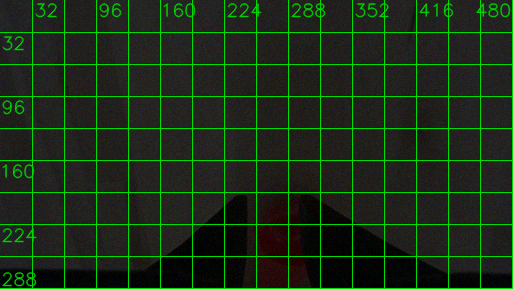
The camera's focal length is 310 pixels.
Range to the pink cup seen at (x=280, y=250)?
10.8 in

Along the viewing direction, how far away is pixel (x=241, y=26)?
9.5 in

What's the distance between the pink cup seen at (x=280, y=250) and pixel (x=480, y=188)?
7.2 in

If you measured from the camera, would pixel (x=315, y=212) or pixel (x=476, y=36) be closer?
Pixel (x=315, y=212)

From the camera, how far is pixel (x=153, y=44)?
9.7 in

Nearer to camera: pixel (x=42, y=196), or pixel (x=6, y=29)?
Pixel (x=6, y=29)

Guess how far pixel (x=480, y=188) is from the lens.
10.7 in

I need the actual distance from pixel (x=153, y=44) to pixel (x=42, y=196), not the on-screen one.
7.1 in

